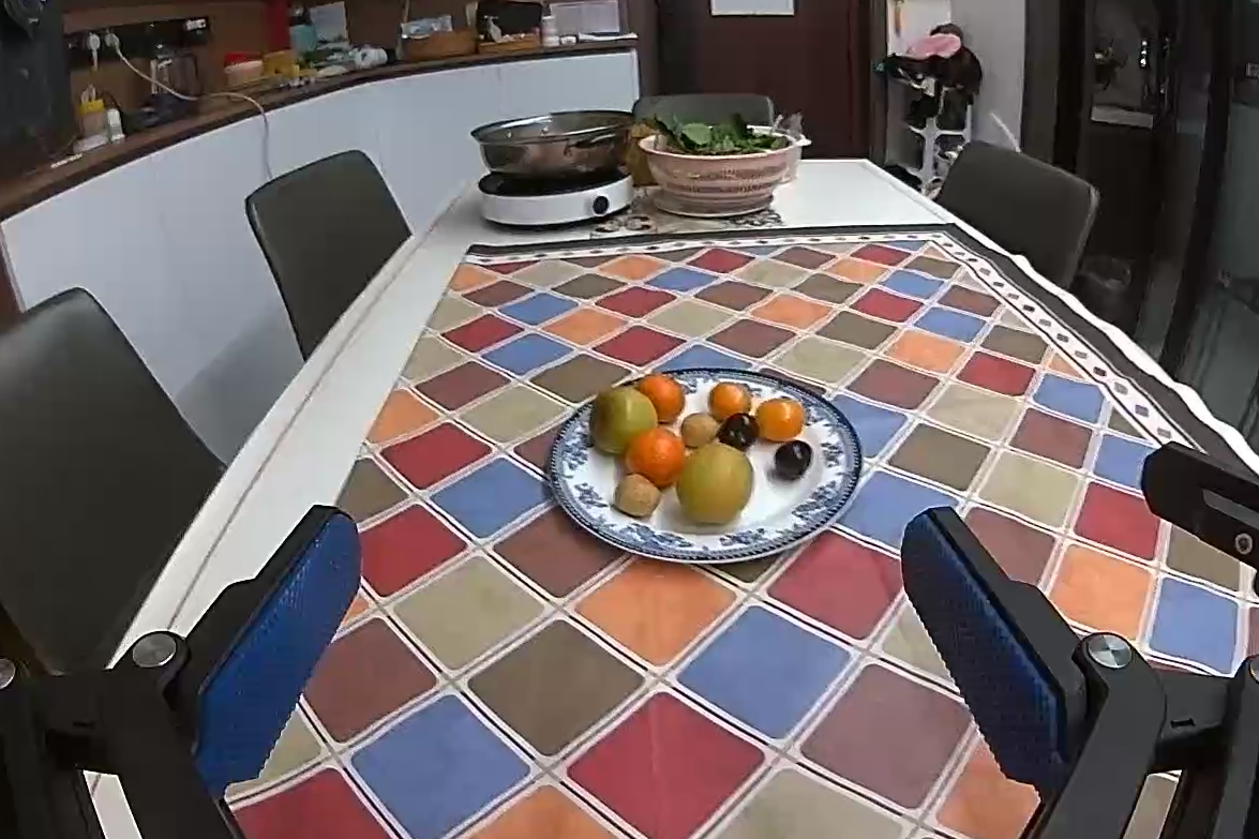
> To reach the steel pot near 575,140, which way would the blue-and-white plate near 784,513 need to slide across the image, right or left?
Left.
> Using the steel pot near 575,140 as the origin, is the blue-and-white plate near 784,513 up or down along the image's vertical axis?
Down.
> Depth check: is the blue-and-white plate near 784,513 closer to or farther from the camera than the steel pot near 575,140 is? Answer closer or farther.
Closer.
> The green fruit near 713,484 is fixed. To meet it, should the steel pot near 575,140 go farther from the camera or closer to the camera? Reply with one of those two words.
Closer.
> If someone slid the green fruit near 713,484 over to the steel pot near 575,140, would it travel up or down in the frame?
Up.
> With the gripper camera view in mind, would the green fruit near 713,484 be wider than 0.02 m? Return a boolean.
True
